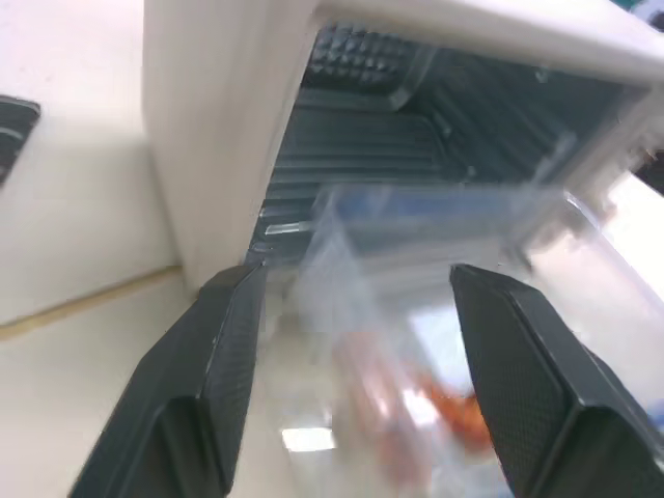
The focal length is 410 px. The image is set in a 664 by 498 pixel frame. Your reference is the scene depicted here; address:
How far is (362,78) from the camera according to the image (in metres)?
0.363

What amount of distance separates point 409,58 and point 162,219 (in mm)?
257

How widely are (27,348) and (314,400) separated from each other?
0.135 meters

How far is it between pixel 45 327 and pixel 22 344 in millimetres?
11

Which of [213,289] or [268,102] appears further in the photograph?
[268,102]

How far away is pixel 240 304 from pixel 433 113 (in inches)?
14.01

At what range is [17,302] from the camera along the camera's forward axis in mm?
195

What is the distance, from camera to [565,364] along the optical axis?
0.198 feet

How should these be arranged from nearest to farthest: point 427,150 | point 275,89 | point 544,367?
point 544,367 < point 275,89 < point 427,150

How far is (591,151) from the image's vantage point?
0.282m

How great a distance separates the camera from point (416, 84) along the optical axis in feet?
1.252

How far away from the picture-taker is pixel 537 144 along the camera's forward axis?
31.3 centimetres

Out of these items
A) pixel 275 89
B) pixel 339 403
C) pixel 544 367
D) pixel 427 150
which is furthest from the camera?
pixel 427 150

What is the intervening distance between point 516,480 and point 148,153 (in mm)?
295

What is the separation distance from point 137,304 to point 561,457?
20.2cm

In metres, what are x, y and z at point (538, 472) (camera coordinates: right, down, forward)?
(0.032, 0.035, 0.063)

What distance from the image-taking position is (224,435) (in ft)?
0.212

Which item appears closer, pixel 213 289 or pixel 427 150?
pixel 213 289

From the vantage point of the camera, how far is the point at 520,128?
0.324m

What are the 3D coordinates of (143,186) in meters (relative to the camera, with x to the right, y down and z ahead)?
(-0.124, -0.042, 0.267)

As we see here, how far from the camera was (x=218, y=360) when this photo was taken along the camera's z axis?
64 millimetres

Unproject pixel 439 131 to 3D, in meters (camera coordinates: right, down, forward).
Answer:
(0.099, -0.110, 0.377)

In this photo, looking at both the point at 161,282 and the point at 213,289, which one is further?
the point at 161,282
